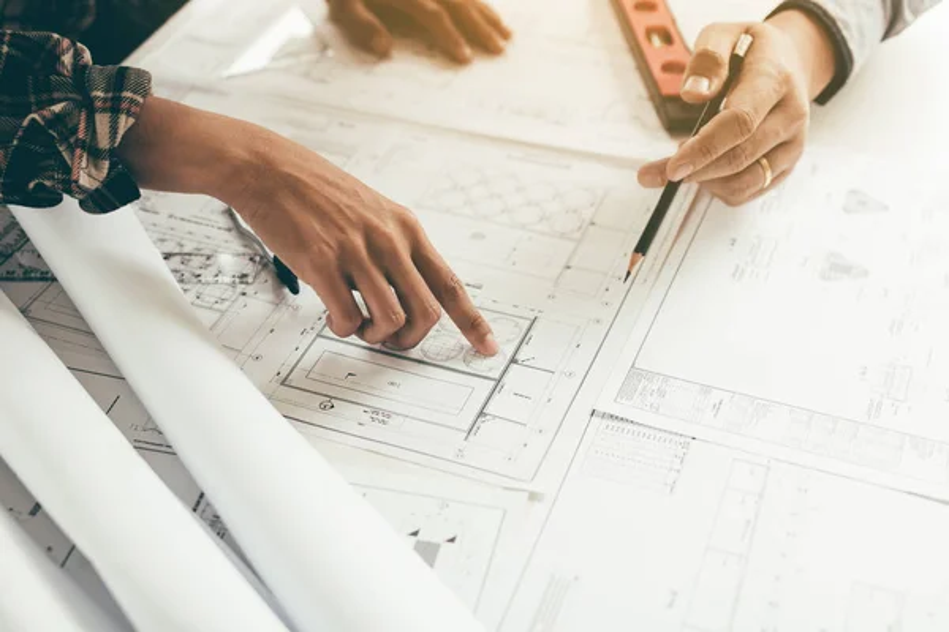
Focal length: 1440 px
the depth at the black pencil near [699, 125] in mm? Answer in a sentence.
Relative to the camera, the black pencil near [699, 125] sits at a depth of 858 millimetres.
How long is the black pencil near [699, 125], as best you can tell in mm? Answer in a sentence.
Taking its longest dimension, the black pencil near [699, 125] measures about 160 millimetres.
